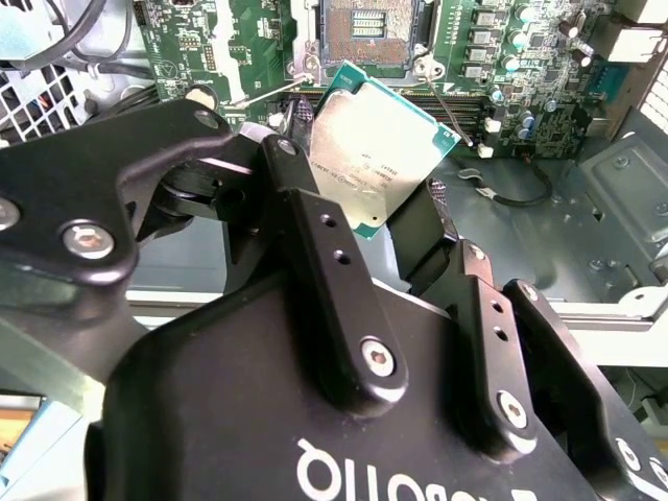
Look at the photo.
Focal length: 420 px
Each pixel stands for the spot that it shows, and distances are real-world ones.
Between the spot at pixel x=124, y=334 and the spot at pixel x=438, y=351, the distance is six centimetres.
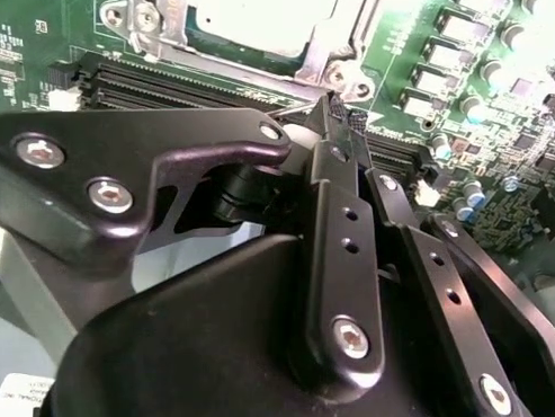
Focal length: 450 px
Between the spot at pixel x=103, y=295 and the spot at pixel x=545, y=88, the distance is eighteen centimetres.
